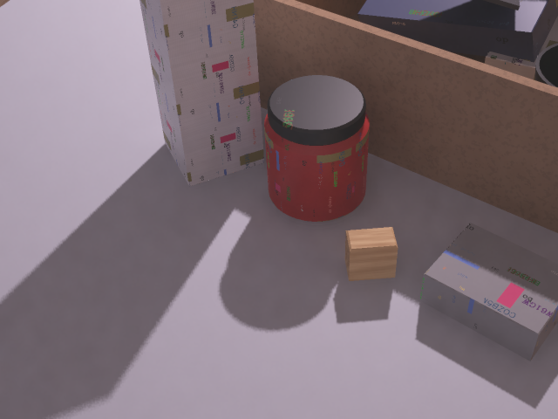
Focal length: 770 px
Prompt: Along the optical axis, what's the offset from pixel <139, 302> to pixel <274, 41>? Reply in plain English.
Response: Pixel <274, 41> is 4in farther back.

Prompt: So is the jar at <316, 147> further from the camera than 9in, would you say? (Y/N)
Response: Y

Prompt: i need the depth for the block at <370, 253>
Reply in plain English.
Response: Roughly 22in from the viewpoint.

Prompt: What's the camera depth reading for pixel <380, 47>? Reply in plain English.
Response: Close to 24in.

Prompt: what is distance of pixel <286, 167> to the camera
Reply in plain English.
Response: 23in, roughly.

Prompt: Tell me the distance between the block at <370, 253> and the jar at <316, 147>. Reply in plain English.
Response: Straight line: 3in.

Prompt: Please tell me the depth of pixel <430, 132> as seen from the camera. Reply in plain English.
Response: Roughly 25in.

